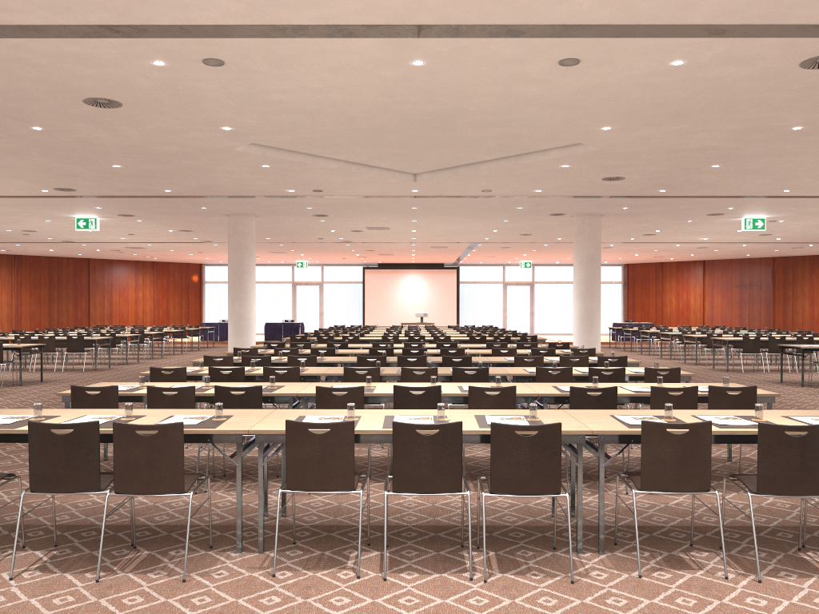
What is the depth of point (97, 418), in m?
5.078
